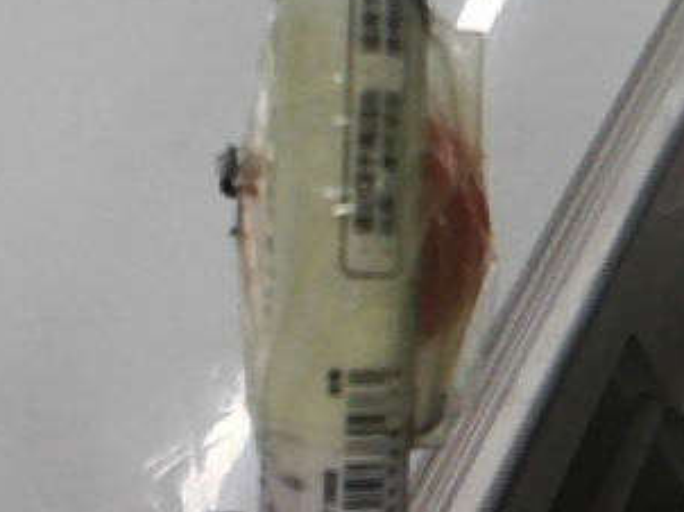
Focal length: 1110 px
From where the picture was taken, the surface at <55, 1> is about 26.5 centimetres away.
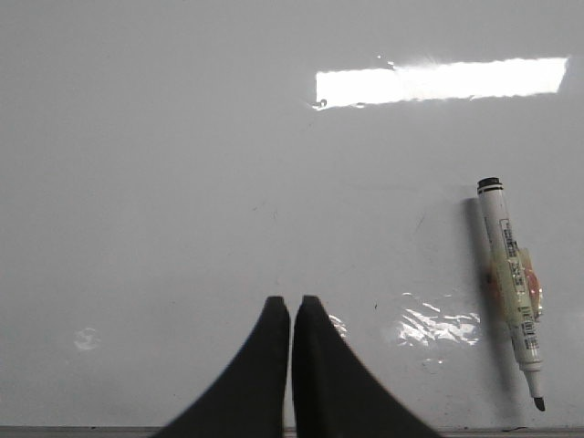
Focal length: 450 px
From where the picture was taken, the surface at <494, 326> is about 28.4 centimetres away.
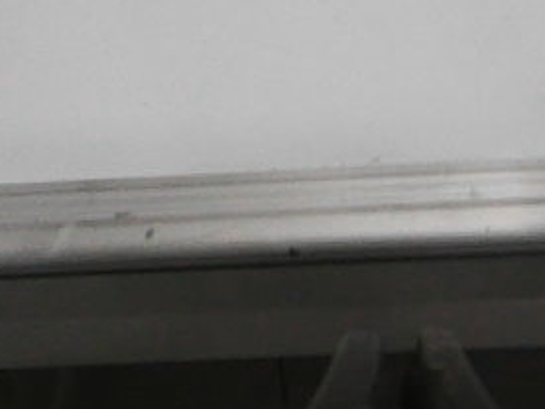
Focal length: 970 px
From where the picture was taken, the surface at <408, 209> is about 22.7 centimetres away.
